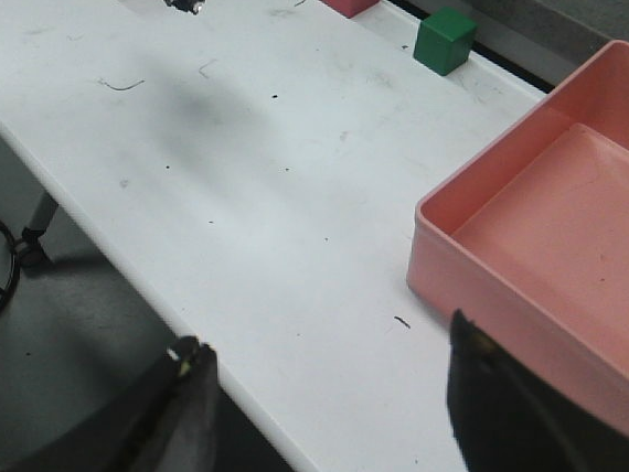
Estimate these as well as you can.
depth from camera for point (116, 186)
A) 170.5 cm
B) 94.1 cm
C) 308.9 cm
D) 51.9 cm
D

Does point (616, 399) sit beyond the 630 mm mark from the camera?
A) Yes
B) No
B

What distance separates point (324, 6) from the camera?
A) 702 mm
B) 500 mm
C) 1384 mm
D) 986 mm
A

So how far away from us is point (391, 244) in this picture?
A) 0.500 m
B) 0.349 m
A

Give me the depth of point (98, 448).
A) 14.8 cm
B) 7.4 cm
B

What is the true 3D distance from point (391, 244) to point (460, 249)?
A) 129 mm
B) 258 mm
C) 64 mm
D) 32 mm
A

